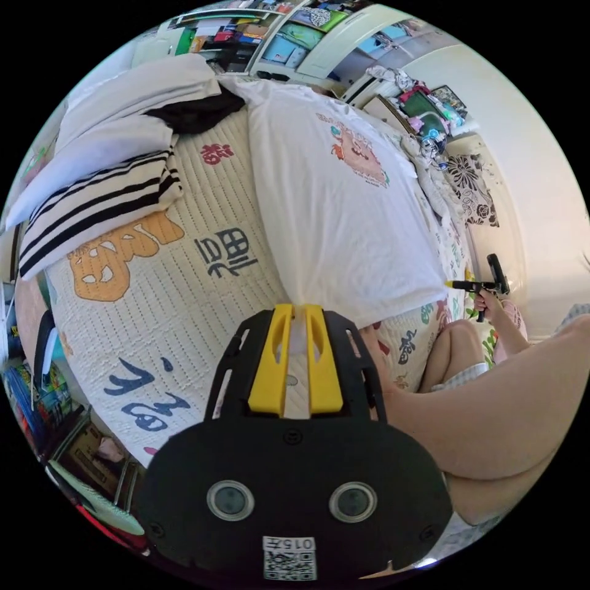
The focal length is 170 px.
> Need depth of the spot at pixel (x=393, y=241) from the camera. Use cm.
41.5 centimeters
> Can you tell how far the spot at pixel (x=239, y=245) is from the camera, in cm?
24.3 centimeters
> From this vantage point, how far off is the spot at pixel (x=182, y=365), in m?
0.193 meters
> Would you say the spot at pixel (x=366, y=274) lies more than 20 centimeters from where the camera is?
yes
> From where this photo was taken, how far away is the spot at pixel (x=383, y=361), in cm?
38.7 centimeters
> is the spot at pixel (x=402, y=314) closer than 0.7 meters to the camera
yes
